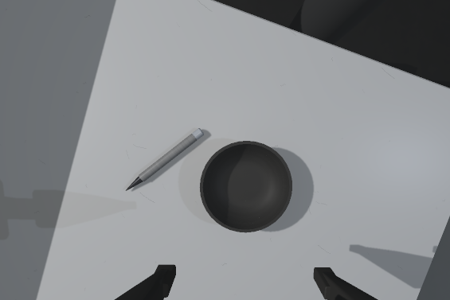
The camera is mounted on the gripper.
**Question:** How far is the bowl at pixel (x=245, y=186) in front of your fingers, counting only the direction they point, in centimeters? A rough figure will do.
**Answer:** About 15 cm.

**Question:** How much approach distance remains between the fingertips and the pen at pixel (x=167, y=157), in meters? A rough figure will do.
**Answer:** 0.14 m or so.

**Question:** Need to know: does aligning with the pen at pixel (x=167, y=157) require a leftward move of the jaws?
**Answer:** Yes.

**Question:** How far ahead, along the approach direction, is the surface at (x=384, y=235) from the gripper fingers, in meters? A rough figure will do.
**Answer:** Estimated 0.16 m.

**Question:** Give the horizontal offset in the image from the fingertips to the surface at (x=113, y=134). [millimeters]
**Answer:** Best guess: 126 mm left.

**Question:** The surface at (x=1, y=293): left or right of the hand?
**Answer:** Hmm, left.

